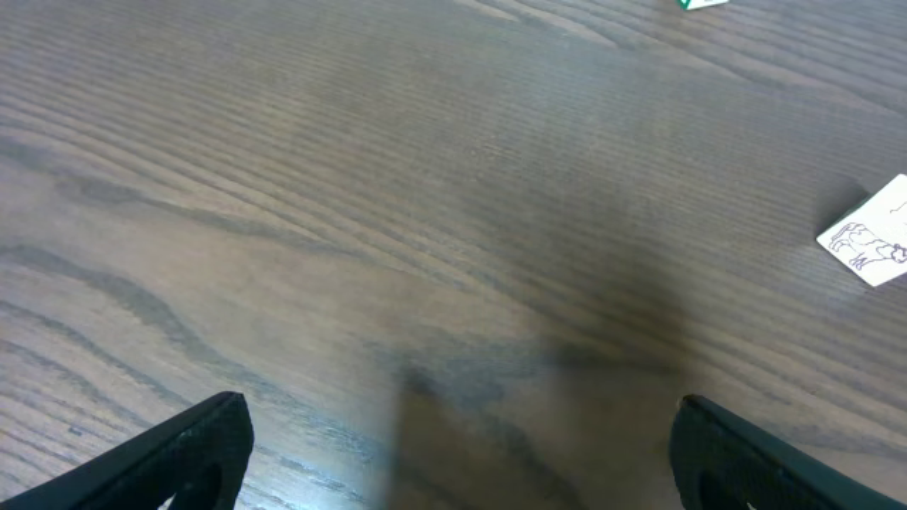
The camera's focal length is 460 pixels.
[request] fingertips to the block at <865, 240>, forward component along the gripper's pointing direction only, in cm? Format: JSON
[reply] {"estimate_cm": 10.7}
[request] With respect to the gripper, is the block at <865, 240> located on the left or on the right? Format: JSON
[reply] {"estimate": "right"}
